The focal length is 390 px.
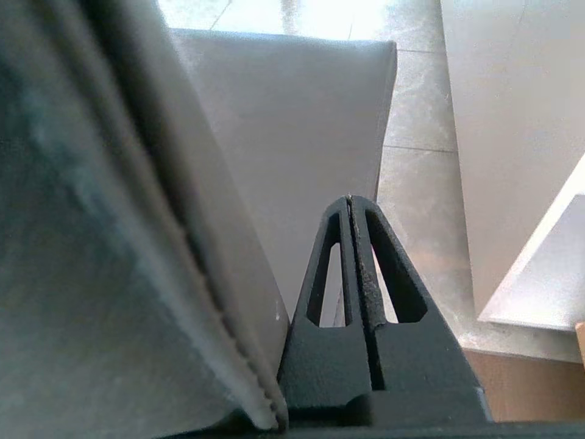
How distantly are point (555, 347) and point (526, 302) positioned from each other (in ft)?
0.561

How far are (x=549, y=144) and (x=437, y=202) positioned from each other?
17.70 inches

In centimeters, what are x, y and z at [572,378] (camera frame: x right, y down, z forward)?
(52.4, 29.8, 69.0)

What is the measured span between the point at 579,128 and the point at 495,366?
0.471 meters

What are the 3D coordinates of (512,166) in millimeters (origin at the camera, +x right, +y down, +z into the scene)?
(399, -96, 681)

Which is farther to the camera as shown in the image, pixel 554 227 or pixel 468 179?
pixel 468 179

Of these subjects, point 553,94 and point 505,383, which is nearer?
point 553,94

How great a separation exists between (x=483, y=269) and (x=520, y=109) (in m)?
0.311

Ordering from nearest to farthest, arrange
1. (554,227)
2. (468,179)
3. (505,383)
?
(554,227) → (505,383) → (468,179)

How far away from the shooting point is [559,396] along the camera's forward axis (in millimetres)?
672

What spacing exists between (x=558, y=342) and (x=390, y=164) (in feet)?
1.943

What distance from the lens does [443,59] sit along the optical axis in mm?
1419

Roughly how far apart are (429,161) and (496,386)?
61.5 cm

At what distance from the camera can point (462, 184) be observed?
1.001m

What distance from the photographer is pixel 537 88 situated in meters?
0.619

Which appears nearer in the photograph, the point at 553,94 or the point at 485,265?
the point at 553,94

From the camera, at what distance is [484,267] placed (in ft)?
2.486

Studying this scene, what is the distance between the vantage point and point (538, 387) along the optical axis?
26.98 inches

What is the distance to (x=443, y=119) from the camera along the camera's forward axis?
1.201 meters

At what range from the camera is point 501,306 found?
0.689 meters

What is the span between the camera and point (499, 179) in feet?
2.450

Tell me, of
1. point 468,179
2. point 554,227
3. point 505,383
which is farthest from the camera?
point 468,179

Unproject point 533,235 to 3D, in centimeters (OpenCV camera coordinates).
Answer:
(35.5, 2.4, 55.2)
